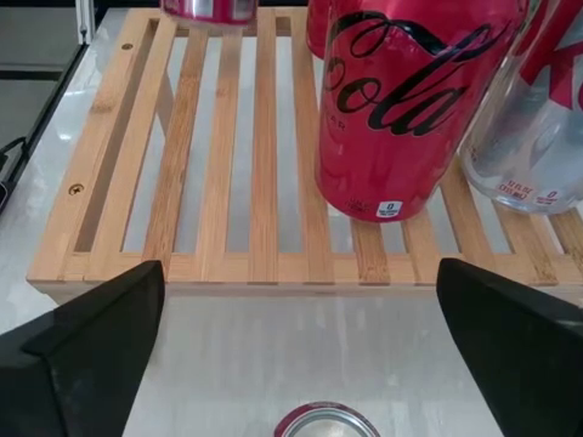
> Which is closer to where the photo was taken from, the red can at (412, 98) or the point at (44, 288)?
The red can at (412, 98)
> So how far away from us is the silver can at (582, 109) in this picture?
Approx. 15.9 centimeters
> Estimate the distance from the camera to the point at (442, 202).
Approx. 23.7 centimeters
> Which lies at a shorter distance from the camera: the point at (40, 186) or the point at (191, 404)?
The point at (191, 404)
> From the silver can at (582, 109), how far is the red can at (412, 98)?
Approx. 7.3 centimeters
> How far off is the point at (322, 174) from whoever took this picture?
Approx. 20.1 centimeters
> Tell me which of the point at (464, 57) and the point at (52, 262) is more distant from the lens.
The point at (52, 262)
